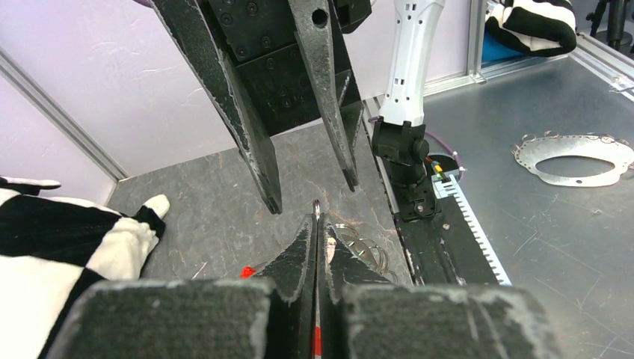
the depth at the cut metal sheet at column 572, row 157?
Depth: 0.569 metres.
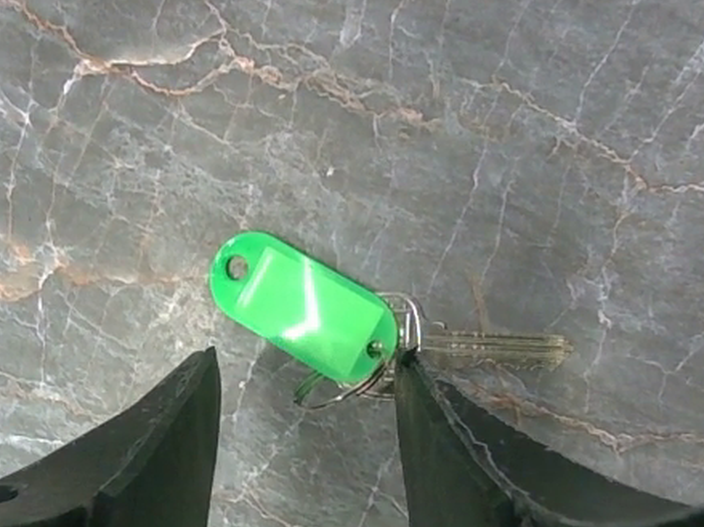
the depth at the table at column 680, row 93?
Depth: 0.154 metres.
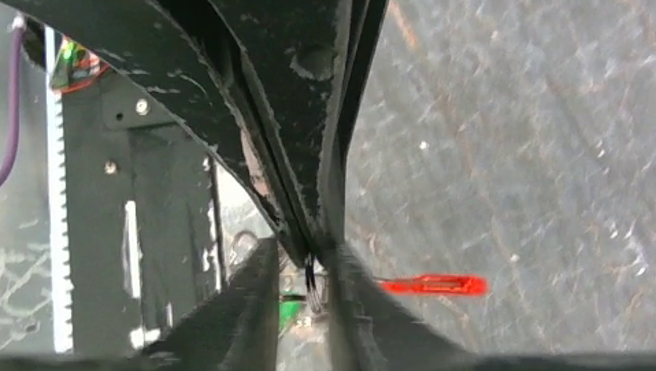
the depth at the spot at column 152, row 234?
Depth: 0.443 metres.
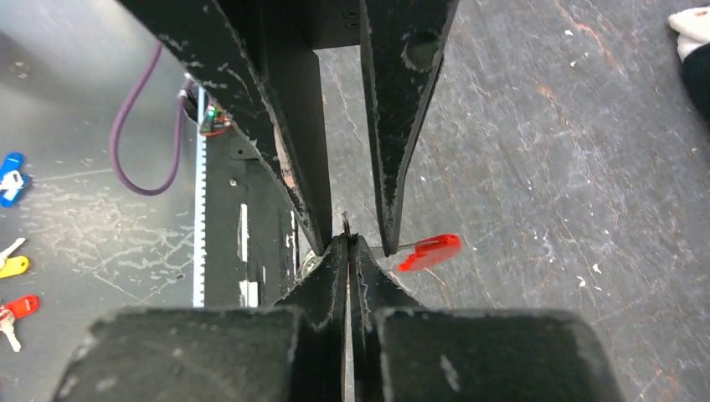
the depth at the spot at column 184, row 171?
Depth: 0.474 metres.
